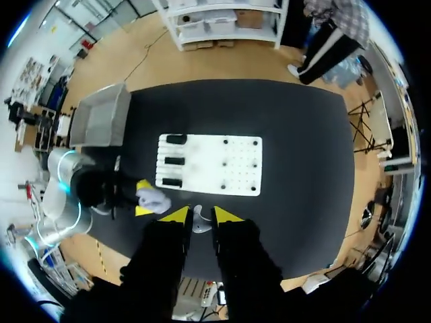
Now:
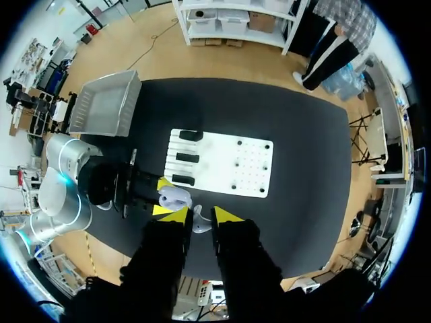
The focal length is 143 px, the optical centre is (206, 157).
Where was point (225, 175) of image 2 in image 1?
[214, 176]
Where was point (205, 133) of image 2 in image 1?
[189, 136]
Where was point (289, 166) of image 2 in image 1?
[282, 161]
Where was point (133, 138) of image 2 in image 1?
[126, 146]
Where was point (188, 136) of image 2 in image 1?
[175, 140]
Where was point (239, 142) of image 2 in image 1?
[225, 141]
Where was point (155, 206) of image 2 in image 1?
[136, 207]
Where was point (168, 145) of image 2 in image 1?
[157, 150]
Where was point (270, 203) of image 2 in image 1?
[264, 201]
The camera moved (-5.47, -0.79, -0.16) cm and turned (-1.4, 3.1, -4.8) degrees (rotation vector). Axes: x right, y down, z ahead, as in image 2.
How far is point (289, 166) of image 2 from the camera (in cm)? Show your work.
Same point in image 1: (282, 161)
Lens distortion: too large to triangulate
Depth ≈ 36.8 cm
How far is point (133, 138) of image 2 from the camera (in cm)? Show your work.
Same point in image 1: (126, 146)
Lens distortion: too large to triangulate
Depth ≈ 42.7 cm
